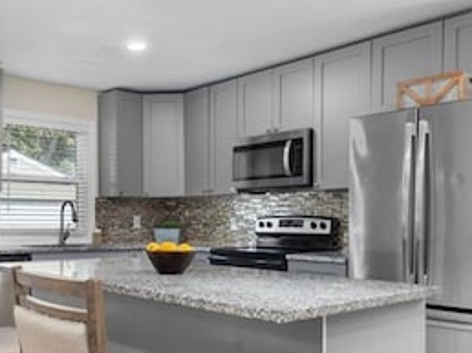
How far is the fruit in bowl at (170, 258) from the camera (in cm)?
225.2
